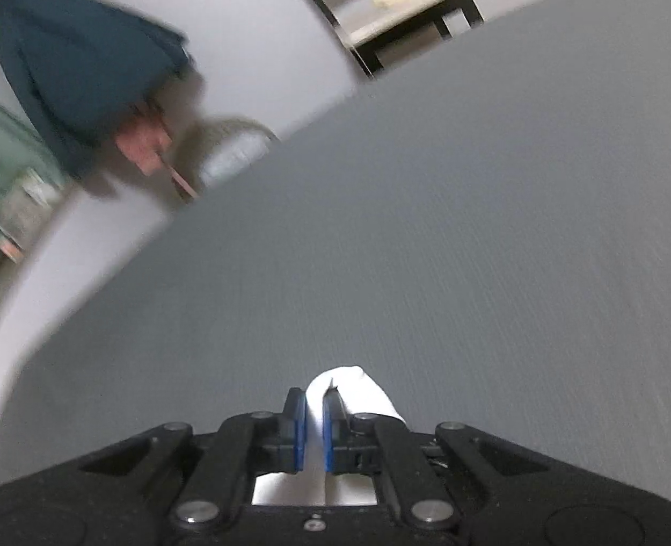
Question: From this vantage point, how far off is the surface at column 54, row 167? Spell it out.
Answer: forty inches

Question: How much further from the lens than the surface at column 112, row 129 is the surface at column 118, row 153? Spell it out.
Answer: eleven inches

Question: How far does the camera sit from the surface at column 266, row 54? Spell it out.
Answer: fifty-four inches

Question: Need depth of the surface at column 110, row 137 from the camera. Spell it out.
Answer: forty-four inches

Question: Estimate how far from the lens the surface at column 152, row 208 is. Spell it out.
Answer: fifty-six inches

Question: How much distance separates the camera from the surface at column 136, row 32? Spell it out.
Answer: thirty-nine inches

